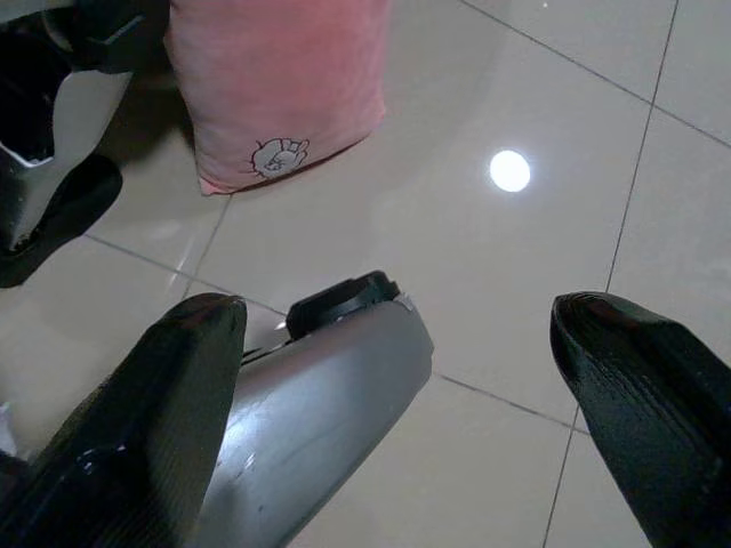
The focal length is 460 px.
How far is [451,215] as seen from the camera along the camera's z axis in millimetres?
661

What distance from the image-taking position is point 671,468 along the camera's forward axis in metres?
0.07

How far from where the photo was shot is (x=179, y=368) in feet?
0.23

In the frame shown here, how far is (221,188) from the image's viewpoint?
586 millimetres

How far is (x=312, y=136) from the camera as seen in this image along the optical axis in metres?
0.54

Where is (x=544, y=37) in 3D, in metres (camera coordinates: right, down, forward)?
(0.297, -0.380, 0.755)

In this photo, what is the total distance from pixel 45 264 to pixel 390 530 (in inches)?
20.85

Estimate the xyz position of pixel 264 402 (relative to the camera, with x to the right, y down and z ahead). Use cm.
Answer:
(-3.4, 4.6, 16.3)

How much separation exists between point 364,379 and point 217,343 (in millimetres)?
132

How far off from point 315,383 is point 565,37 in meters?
0.80

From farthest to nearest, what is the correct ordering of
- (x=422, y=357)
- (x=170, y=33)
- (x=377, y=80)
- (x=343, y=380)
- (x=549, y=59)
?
(x=549, y=59) > (x=377, y=80) > (x=170, y=33) > (x=422, y=357) > (x=343, y=380)

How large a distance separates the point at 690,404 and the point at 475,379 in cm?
60.2

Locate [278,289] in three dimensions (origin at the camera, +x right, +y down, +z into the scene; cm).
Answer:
(-10.7, 2.5, 59.7)

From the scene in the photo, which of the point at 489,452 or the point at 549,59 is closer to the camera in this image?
the point at 489,452

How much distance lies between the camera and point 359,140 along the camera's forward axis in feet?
2.09

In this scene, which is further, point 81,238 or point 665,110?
point 665,110

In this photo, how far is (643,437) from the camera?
0.07 m

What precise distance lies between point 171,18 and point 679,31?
87.0cm

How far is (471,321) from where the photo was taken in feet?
2.12

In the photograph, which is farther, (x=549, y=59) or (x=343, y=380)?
(x=549, y=59)

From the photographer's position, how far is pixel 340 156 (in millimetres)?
631

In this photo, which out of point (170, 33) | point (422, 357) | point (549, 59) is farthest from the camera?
point (549, 59)

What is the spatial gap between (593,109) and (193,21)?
656 millimetres
